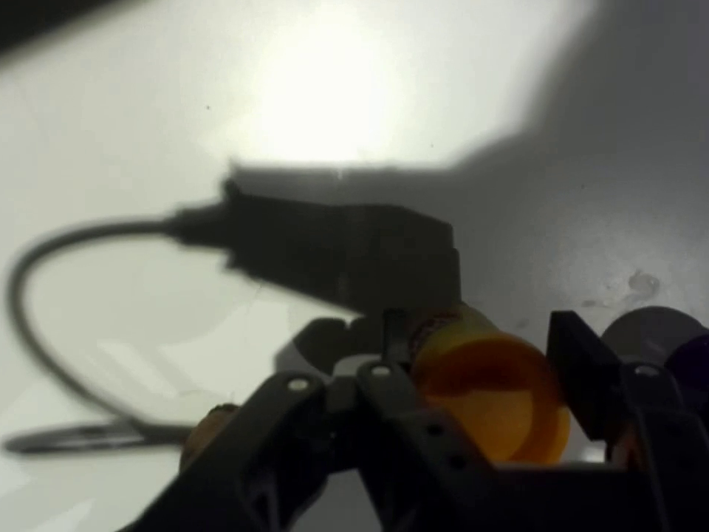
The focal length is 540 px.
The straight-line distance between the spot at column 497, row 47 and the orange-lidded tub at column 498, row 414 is 13 centimetres.
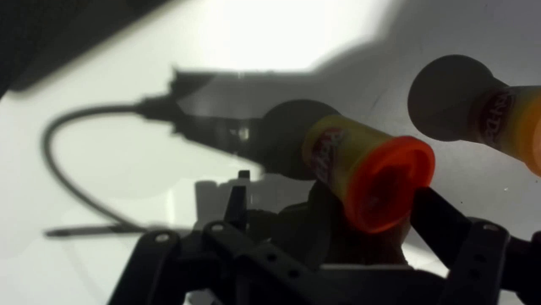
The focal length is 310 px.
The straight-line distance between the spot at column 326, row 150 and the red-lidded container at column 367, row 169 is 3 centimetres.
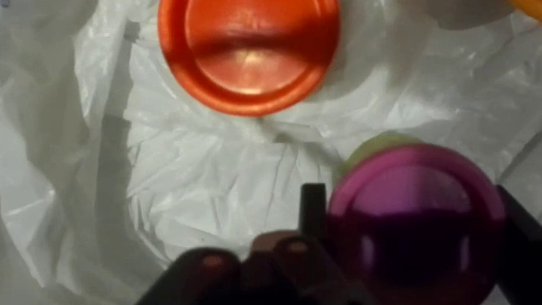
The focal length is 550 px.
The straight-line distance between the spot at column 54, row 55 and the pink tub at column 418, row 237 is 14 centimetres.
